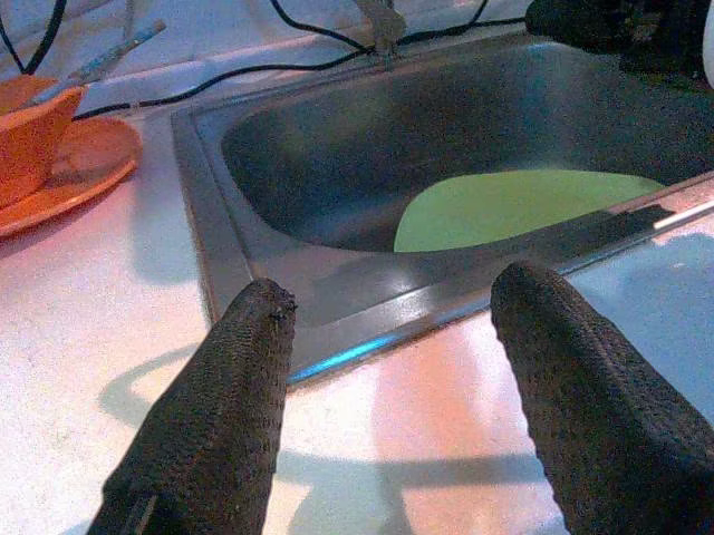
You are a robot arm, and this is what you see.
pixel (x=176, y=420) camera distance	6.2 cm.
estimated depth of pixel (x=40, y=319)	20.8 cm.
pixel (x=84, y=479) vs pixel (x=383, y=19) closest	Pixel (x=84, y=479).
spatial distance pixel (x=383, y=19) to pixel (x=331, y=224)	23.5 cm.
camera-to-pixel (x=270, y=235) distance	24.0 cm.
